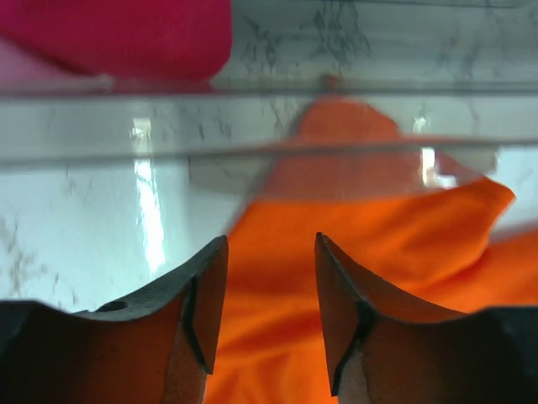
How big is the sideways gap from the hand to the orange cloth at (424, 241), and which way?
right 9.8cm

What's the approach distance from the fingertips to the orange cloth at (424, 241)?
3.3cm

